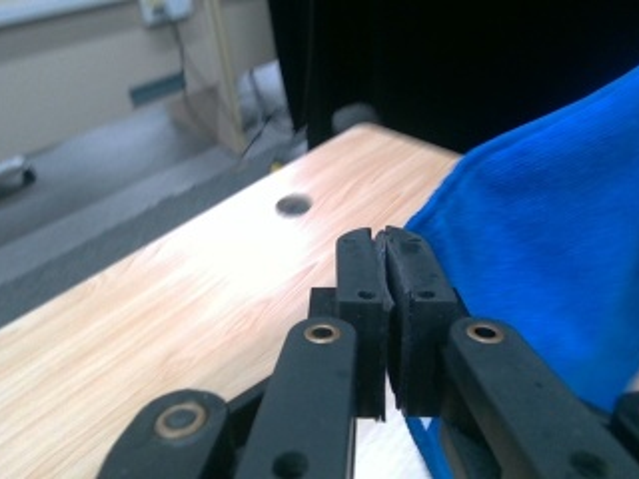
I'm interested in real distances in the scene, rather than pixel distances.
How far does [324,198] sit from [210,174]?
1287mm

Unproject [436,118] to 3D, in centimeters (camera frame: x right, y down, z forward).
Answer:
(39.6, -41.0, 145.5)

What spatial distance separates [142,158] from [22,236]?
0.571 m

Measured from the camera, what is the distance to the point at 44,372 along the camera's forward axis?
0.419 metres

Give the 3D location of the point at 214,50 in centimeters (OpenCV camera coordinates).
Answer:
(-38.6, -69.6, 160.5)

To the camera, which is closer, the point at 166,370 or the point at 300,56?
the point at 166,370

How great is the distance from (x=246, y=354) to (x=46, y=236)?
4.681 ft

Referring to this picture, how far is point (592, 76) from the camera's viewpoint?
1.044 m

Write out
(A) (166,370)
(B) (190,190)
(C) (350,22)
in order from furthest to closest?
(B) (190,190) > (C) (350,22) > (A) (166,370)

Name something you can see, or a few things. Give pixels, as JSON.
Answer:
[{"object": "blue cloth", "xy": [560, 230]}]

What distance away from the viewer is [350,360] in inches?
2.53

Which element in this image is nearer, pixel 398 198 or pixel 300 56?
pixel 398 198

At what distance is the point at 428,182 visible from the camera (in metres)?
0.622

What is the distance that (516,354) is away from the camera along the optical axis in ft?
0.207

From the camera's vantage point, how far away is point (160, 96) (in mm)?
1568

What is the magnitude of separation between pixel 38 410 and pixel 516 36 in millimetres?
1278

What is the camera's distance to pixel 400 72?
147.7 cm

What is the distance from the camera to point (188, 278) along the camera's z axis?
50.4 cm
